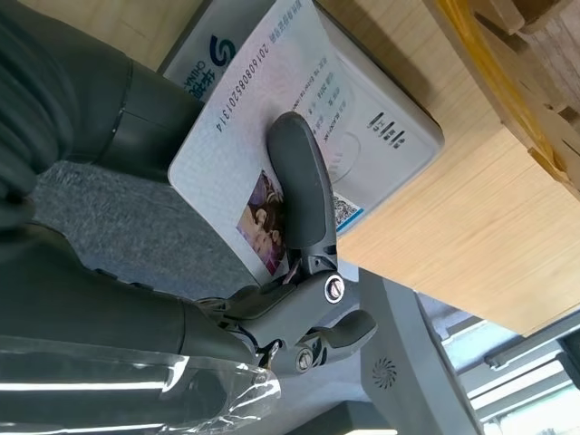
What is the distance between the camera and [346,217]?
21.3 cm

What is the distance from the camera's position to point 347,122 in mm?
168

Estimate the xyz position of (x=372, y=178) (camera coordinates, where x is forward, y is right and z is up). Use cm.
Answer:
(19.6, 4.2, 2.0)

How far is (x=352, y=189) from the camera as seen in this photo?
0.199m

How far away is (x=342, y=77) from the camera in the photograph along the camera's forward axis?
153mm

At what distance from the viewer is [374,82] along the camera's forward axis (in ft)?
0.523

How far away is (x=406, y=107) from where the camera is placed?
0.177 meters

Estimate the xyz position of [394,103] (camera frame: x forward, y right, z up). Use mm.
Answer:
(170, 46, 50)

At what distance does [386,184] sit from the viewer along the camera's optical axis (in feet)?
0.662

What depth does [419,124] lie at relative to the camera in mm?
182

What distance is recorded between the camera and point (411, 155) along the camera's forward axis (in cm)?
19.2
